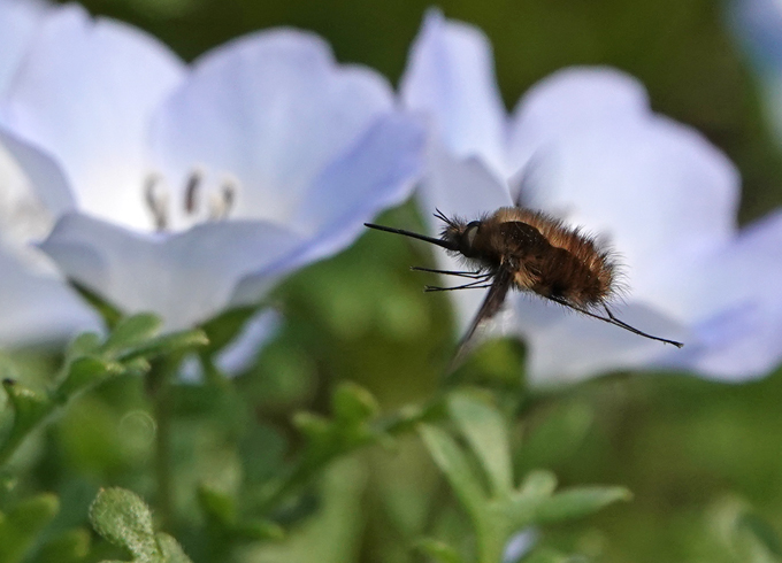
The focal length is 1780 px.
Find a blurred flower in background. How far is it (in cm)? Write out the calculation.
Pixel: (608, 198)
Opposite edges: (415, 46), (777, 363)
Size in the image = √((777 - 415)² + (363 - 46)²) = 481 px
Real size ≈ 3.1 cm
Distance = focal length · real size / size in the image = 1780 · 3.1 / 481 = 11.5 cm
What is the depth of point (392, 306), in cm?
14.5
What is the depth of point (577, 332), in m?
0.106
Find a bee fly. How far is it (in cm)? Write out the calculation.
Pixel: (528, 264)
Opposite edges: (365, 223), (682, 345)
Size in the image = √((682 - 365)² + (345 - 223)²) = 340 px
Real size ≈ 1.7 cm
Distance = focal length · real size / size in the image = 1780 · 1.7 / 340 = 8.9 cm
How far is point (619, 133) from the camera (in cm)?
12.1
